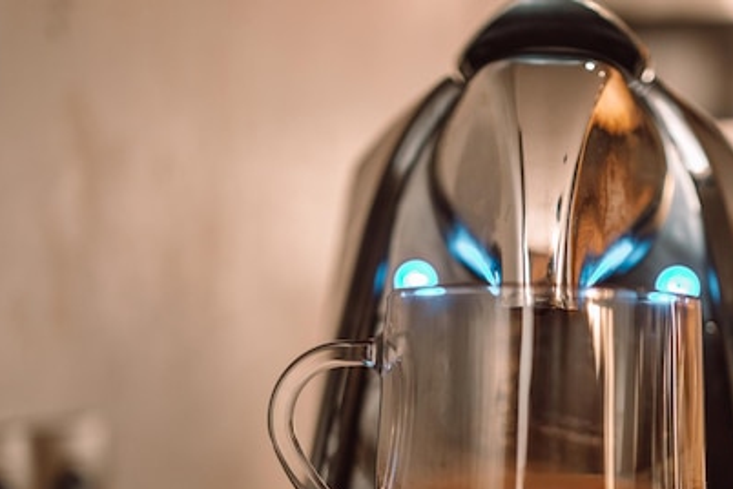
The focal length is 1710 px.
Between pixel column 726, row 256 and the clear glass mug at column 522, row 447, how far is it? 10.0 cm.
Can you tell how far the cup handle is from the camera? 41.7 cm.
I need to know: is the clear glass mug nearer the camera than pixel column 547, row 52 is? Yes.
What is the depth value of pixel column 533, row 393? 38.9 cm.
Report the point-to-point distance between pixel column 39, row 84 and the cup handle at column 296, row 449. 21.6 cm.
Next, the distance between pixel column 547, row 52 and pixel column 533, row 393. 10.6 cm.
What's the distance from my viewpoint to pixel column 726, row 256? 45.7 cm.
